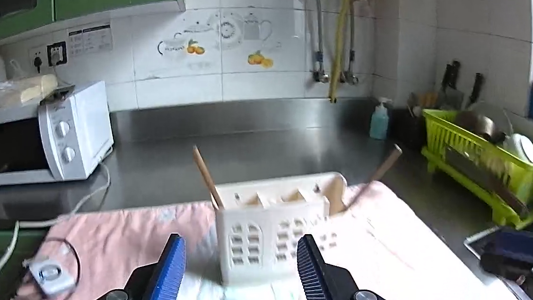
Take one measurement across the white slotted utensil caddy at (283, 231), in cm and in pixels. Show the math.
Real span ~ 14.9 cm
Edge pixels: (277, 178), (288, 276)
Span in pixels = sqrt((288 - 277)**2 + (276 - 178)**2) = 99 px
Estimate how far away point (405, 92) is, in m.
1.028
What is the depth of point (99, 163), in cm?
85.9
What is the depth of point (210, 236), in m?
0.529
